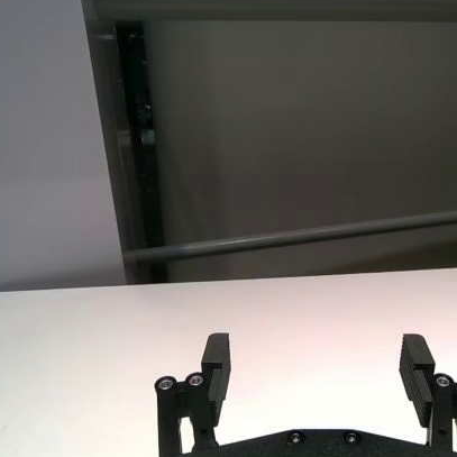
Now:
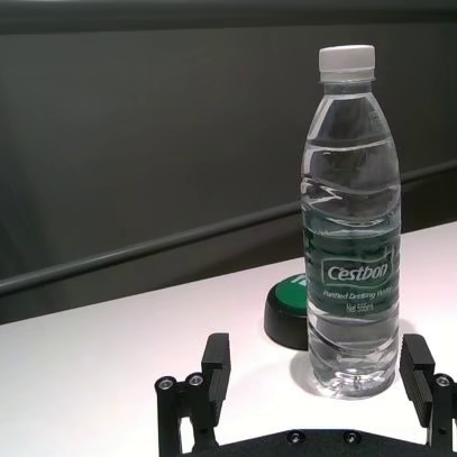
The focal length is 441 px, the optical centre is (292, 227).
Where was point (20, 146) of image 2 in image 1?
[216, 125]
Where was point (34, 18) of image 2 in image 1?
[264, 5]
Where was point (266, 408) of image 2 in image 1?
out of view
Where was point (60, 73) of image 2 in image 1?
[260, 61]
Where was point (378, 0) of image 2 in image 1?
out of view
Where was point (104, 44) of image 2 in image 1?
[303, 35]
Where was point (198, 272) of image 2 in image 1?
[349, 267]
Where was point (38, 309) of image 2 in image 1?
[204, 276]
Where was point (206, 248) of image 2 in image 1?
[360, 245]
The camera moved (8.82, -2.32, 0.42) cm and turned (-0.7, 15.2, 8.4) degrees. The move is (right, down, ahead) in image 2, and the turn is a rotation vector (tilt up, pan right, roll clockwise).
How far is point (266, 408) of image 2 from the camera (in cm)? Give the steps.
Same point in image 1: out of view, so can't triangulate
Estimated depth ≈ 30.5 cm
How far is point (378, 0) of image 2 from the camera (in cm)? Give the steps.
Same point in image 1: out of view, so can't triangulate
Estimated depth ≈ 80.1 cm
